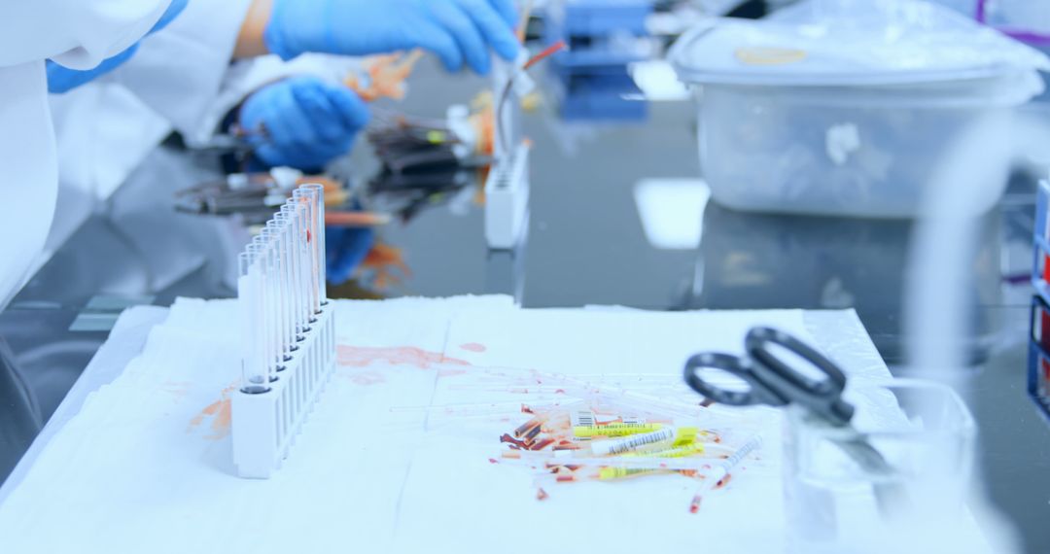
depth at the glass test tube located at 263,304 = 100 centimetres
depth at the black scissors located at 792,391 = 90 centimetres
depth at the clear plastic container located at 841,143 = 145 centimetres
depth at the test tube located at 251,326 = 100 centimetres
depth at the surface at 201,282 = 136 centimetres
